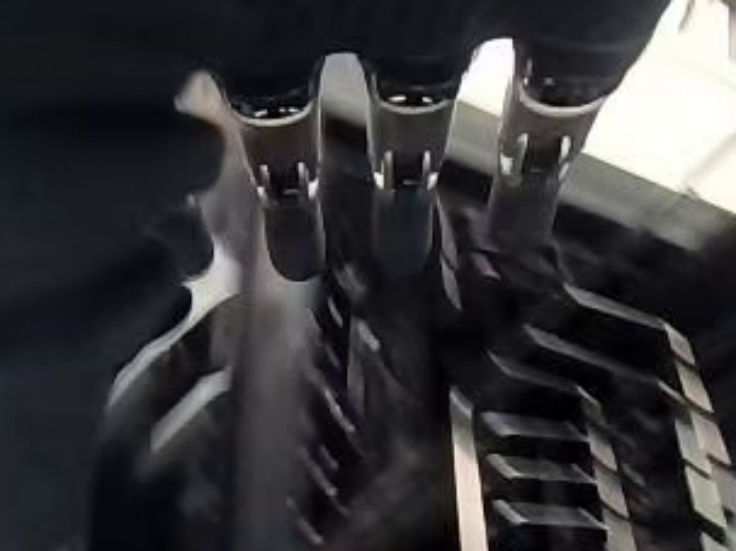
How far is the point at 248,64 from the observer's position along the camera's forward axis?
0.087m

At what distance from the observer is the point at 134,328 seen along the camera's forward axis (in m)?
0.071

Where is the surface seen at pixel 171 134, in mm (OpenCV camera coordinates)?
(-17, -12, 66)

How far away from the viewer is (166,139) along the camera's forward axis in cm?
6.5

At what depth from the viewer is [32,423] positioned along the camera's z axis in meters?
0.064

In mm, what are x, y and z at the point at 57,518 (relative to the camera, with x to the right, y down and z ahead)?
(-31, 24, 72)

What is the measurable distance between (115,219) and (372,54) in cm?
4.0

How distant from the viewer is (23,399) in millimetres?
61

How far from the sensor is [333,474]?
0.561ft

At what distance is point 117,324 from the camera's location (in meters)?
0.068

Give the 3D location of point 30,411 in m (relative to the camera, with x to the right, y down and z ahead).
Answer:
(-0.029, 0.012, 0.063)

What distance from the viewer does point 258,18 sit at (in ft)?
0.237

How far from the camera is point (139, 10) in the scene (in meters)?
0.056

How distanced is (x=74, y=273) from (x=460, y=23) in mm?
50
